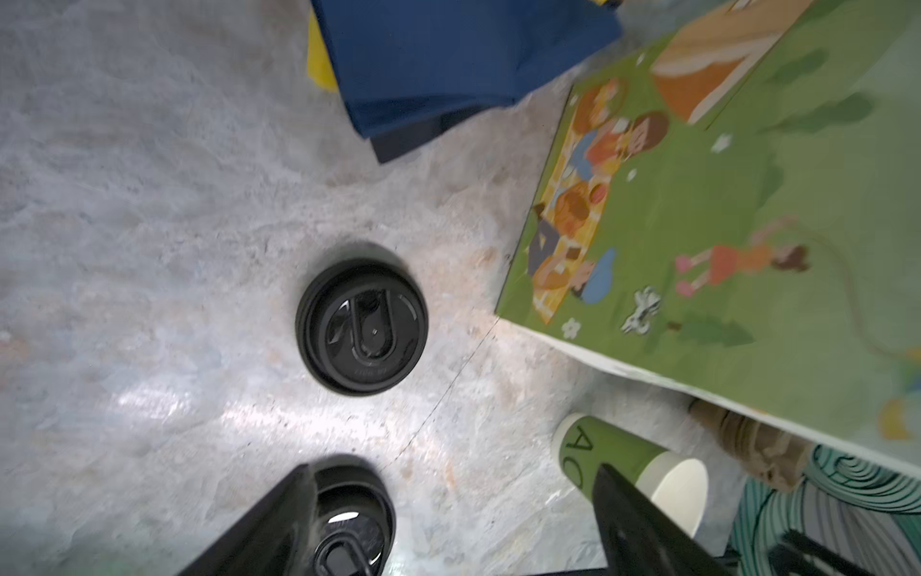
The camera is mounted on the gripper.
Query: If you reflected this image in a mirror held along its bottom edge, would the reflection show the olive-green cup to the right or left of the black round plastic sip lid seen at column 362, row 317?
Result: Right
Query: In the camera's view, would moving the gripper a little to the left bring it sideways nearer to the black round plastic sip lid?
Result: Yes
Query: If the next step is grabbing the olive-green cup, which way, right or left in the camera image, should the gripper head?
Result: Right
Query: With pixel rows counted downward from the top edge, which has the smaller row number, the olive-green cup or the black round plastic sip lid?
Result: The black round plastic sip lid
